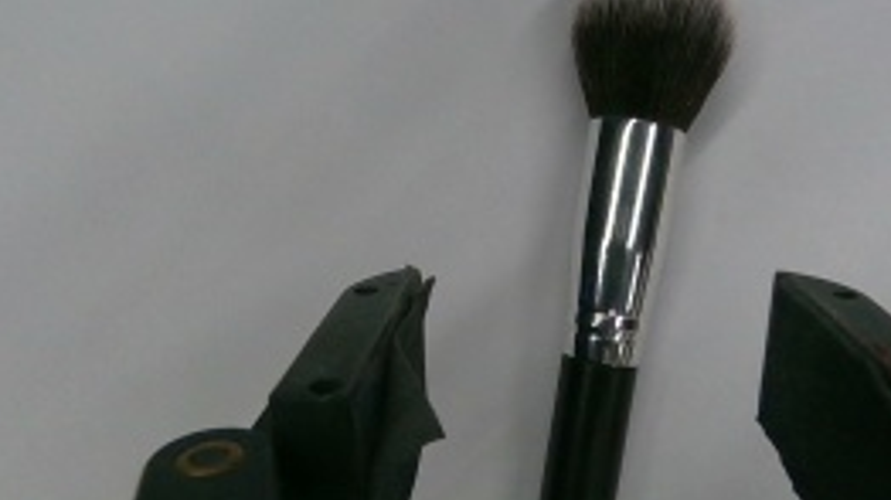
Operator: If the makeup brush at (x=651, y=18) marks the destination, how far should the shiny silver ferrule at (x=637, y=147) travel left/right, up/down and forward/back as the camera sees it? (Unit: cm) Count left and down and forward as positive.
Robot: [-0.2, -2.4, -0.7]
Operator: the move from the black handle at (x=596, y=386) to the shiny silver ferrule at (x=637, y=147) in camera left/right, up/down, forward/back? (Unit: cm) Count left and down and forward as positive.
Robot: [-0.8, -4.9, -0.4]
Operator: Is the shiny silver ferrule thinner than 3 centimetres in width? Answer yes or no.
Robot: Yes.
